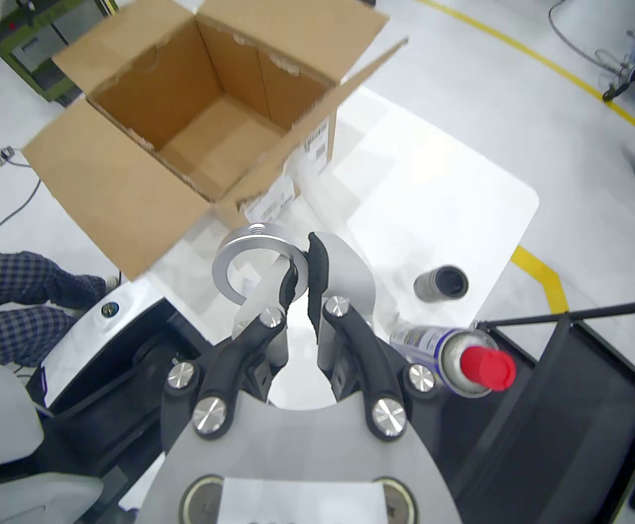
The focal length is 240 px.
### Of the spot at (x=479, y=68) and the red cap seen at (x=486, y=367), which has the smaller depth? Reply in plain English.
Weighing the spot at (x=479, y=68) against the red cap seen at (x=486, y=367) for camera distance, the nearer is the red cap seen at (x=486, y=367).

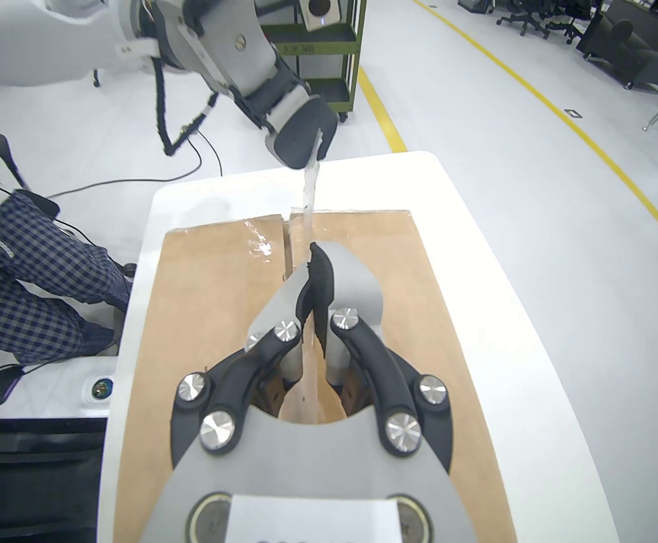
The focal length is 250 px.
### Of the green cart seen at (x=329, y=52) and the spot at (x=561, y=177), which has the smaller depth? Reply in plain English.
Weighing the green cart seen at (x=329, y=52) against the spot at (x=561, y=177) for camera distance, the nearer is the green cart seen at (x=329, y=52).

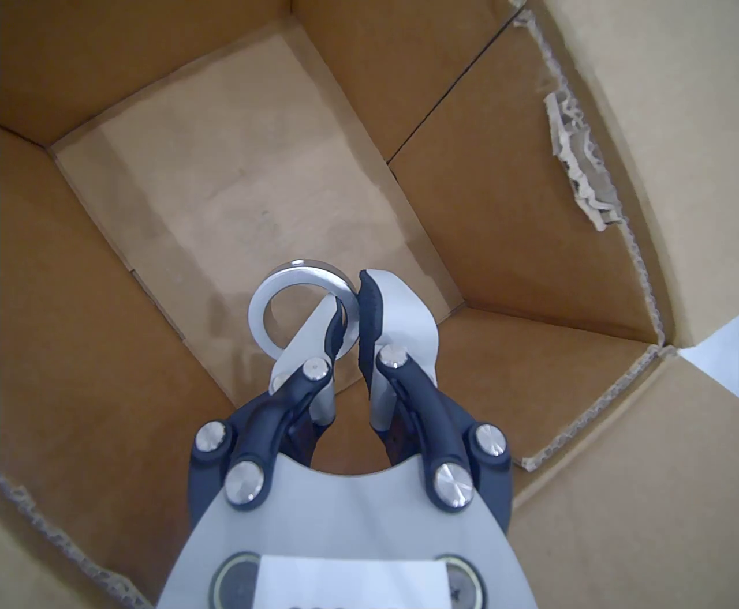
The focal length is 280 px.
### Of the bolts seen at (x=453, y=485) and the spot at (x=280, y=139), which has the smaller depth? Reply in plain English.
Weighing the bolts seen at (x=453, y=485) against the spot at (x=280, y=139) for camera distance, the nearer is the bolts seen at (x=453, y=485).

